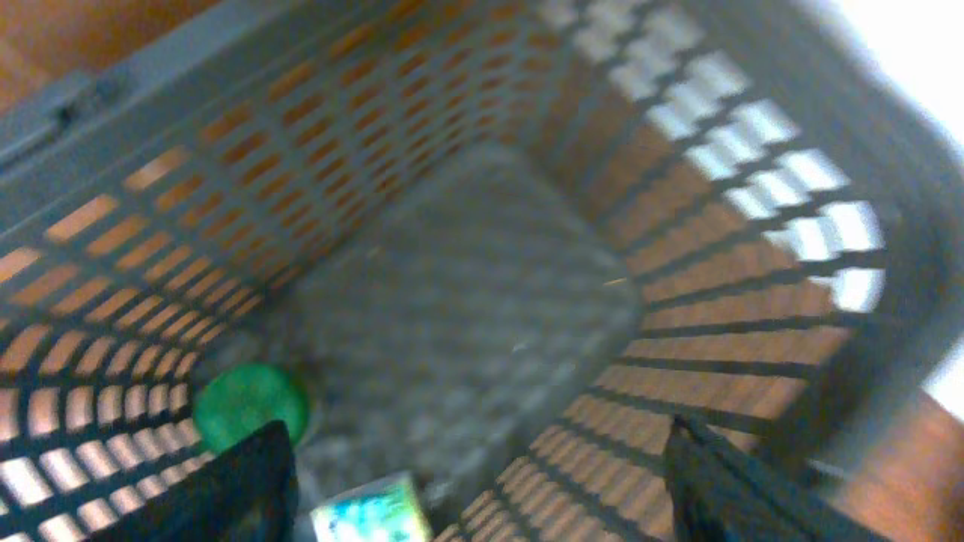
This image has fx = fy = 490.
Q1. Figure out whether the green lid @ (252, 396) lies left or right of the hand.
A1. Left.

Q2. how do i move the hand so it points straight at the grey basket @ (205, 164), left/right and up/down
Roughly is fine.
A2. 13 cm left, 2 cm up.

Q3. what depth is the grey basket @ (205, 164) at
Roughly is fine.
A3. 23 cm.

Q4. Determine if the end effector, advanced 24 cm along its pointing direction, would still be short of the green lid @ (252, 396). Write 1 for yes and 0 for no.
A4. 0

